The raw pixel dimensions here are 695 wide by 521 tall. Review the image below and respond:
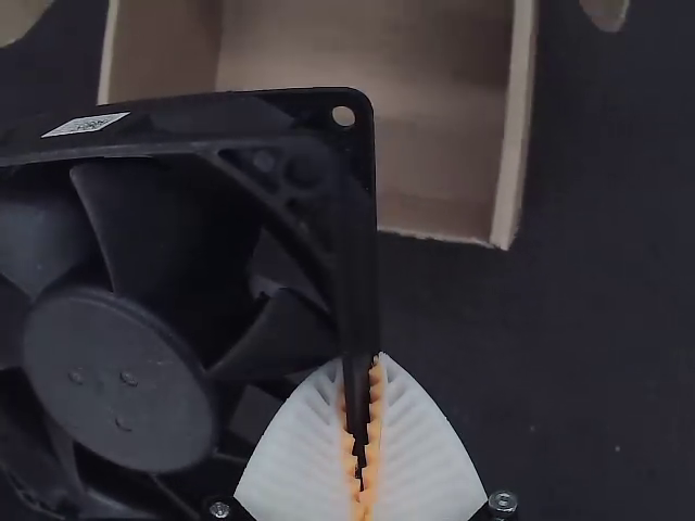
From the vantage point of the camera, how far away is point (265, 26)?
29.4cm

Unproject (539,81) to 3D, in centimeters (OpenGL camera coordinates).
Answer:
(8.7, 9.1, -26.0)

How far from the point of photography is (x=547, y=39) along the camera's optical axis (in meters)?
0.253

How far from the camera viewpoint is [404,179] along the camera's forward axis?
0.288m

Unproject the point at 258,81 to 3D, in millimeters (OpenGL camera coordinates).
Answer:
(-52, 102, -301)

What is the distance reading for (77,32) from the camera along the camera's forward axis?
1.118ft

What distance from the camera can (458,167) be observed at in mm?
278

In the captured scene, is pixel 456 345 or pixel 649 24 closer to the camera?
pixel 649 24

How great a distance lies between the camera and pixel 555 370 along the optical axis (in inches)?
11.22

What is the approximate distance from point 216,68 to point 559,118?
17.6cm

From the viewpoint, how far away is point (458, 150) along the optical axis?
0.277 m

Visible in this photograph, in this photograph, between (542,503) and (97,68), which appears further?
(97,68)

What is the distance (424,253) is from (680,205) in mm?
134

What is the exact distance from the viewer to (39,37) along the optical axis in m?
0.354

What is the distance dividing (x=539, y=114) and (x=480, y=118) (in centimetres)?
2.9

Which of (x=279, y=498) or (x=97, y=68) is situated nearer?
(x=279, y=498)

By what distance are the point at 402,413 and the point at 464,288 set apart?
0.175m

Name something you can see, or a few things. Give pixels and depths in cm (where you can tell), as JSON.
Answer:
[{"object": "fan", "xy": [164, 315]}, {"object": "box", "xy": [512, 141], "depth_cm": 18.1}]
